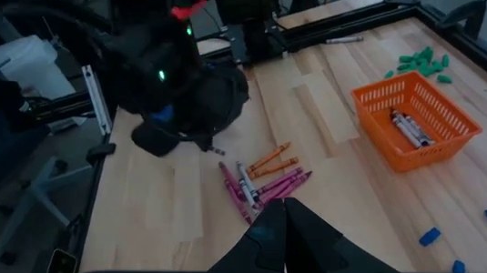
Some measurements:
[request] The magenta crayon at <298, 171>: still ahead of the fingertips after they advance 0.4 metres in the direction they face?
[reply] No
[request] Which side of the fingers is the magenta crayon at <298, 171> on, and how far over, in m? Use a full sentence.
[reply] In the left-right direction, the magenta crayon at <298, 171> is displaced from the claw by 0.058 metres to the right.
